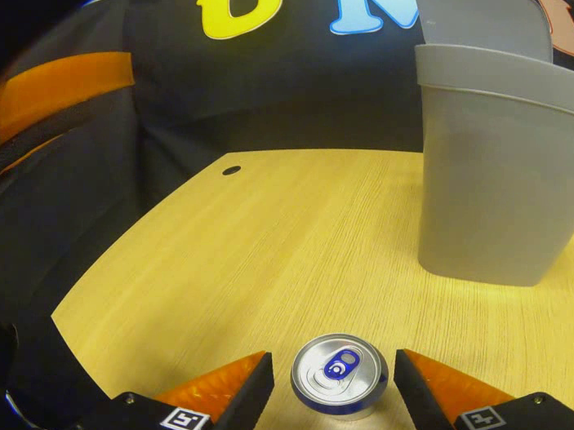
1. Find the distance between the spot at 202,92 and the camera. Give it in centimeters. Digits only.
69.1
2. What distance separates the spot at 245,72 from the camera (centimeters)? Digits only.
61.8
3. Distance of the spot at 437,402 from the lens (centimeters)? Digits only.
6.5
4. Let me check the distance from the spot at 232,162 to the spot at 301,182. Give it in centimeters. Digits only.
29.5
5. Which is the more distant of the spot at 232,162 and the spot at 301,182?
spot at 232,162
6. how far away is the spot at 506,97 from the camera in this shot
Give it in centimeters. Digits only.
12.3
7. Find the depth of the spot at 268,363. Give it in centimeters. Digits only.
12.9
